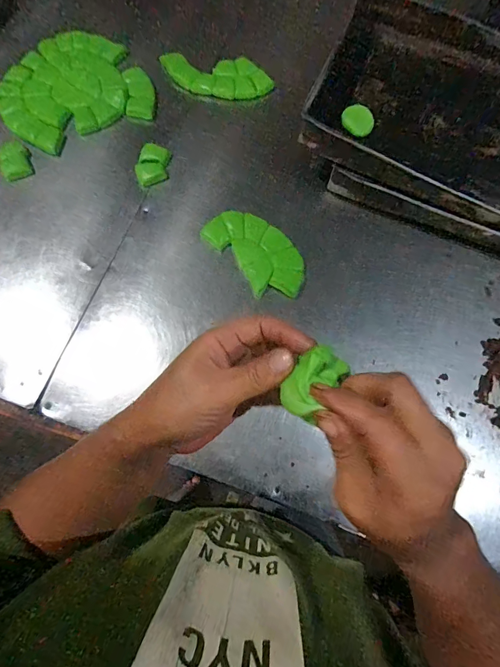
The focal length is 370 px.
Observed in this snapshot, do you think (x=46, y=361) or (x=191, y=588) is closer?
(x=191, y=588)

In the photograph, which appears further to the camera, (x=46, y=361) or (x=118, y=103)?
(x=118, y=103)

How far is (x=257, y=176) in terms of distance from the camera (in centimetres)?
70.2

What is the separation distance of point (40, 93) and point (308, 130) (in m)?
0.558

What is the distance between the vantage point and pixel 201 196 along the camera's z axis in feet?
2.320

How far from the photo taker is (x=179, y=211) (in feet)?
2.309

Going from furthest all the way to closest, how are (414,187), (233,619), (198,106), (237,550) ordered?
(198,106), (414,187), (237,550), (233,619)

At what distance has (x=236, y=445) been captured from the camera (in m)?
0.588

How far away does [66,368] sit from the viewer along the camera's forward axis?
0.616m

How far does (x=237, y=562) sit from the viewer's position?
0.317 metres

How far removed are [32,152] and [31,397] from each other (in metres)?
0.477

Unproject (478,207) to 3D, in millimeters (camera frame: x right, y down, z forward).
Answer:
(403, -223, 647)

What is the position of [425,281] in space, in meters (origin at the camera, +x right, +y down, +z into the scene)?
(0.330, -0.097, 0.687)

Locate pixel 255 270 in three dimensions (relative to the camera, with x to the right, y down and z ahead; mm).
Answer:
(10, -113, 651)

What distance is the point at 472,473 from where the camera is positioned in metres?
0.582

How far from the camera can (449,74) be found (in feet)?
2.419

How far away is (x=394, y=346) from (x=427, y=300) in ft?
0.389

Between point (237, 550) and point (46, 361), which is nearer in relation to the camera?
point (237, 550)

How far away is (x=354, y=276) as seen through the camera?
702mm

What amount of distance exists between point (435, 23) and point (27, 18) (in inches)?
36.42

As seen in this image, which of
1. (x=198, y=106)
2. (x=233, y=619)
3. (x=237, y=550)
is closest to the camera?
(x=233, y=619)

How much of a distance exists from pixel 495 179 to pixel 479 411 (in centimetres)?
42.4

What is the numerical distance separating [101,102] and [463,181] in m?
0.716
